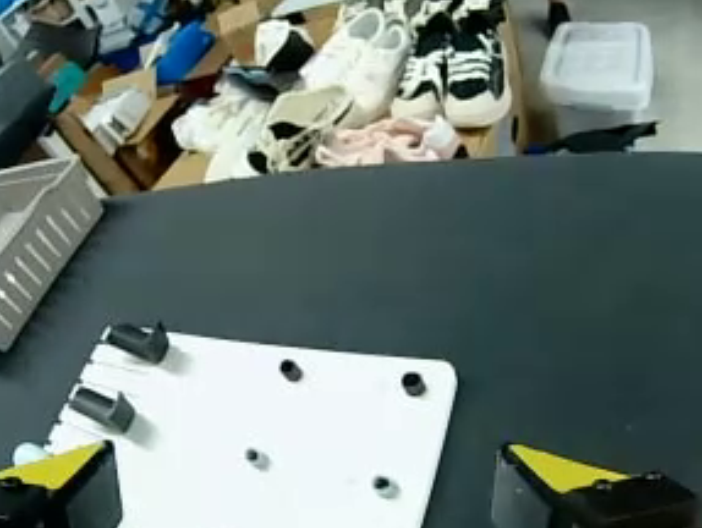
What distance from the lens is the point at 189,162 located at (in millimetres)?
1084

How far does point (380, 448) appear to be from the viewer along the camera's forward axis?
0.270 meters

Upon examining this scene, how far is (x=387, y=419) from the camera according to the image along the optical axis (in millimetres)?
280

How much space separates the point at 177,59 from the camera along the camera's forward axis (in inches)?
79.93

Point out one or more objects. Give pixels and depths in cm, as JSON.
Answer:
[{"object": "board", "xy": [277, 455], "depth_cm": 28.6}]

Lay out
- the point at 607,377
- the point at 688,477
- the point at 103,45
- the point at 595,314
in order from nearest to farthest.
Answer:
the point at 688,477
the point at 607,377
the point at 595,314
the point at 103,45

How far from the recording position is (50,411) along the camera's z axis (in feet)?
1.255

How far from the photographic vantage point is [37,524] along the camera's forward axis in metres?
0.067

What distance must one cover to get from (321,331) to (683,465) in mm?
242

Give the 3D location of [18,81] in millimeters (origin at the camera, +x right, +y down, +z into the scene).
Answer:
(-980, -549, 1236)

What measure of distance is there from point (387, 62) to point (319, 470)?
0.845m

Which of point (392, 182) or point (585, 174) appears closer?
point (585, 174)

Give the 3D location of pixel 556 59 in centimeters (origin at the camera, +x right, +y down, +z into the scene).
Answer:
(60.1, -58.4, 132.5)

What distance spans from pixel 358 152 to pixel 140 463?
55.7cm

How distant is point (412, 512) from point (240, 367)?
0.155 m

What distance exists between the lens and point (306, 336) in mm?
349

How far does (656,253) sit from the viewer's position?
29.3 cm

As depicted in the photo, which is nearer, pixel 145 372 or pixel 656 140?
pixel 145 372
